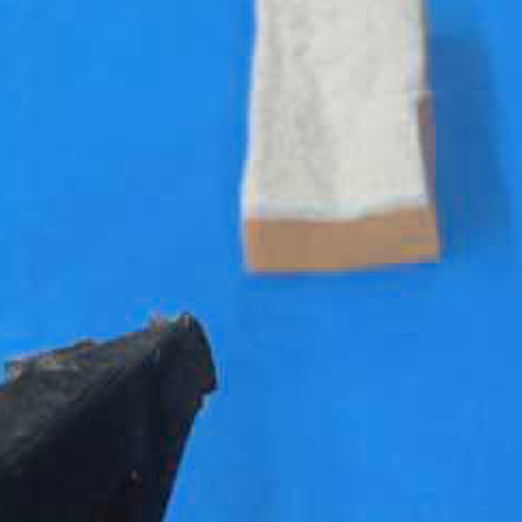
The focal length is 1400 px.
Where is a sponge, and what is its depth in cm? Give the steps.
Position in the image: (339, 147)
Endpoints: (249, 123), (427, 115)
Apparent span = √((427 - 249)² + (123 - 115)²) = 178 px
Actual span ≈ 5.5 cm
Depth = focal length × actual span / apparent span = 1400 × 5.5 / 178 = 43.3 cm
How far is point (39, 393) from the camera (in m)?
0.113
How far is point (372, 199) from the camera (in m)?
0.411
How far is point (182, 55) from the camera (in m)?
0.478
